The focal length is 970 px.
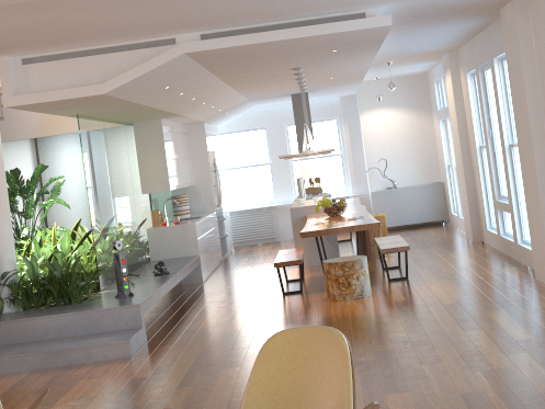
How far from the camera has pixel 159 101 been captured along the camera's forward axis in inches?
416

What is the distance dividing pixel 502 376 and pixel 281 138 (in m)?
12.5

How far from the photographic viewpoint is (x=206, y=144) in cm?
1571

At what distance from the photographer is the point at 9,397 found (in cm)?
746

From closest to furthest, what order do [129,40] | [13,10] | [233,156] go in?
[13,10]
[129,40]
[233,156]

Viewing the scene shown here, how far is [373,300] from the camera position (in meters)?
9.69

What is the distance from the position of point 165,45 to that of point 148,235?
5193 mm

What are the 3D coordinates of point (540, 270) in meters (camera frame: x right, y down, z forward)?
(2.59, 0.64, 9.43)

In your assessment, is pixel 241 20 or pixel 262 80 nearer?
pixel 241 20

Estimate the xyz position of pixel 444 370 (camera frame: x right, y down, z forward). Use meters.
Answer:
(1.13, 1.08, 6.43)

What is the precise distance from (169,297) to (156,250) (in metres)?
1.36

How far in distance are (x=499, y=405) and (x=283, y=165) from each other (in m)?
13.0

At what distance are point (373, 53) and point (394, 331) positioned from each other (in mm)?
3667

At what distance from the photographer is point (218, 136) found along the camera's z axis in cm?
1766

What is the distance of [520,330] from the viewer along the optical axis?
7.34 m

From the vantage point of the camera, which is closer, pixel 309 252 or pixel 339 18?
pixel 339 18

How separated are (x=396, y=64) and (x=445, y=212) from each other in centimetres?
370

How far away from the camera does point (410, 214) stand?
1722cm

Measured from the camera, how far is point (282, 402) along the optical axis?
4354 millimetres

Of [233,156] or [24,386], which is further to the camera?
[233,156]

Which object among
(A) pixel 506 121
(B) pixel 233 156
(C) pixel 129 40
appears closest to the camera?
(C) pixel 129 40

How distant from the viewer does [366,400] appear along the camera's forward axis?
234 inches

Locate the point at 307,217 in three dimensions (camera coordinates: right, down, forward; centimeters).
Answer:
(46, 17, 1284)
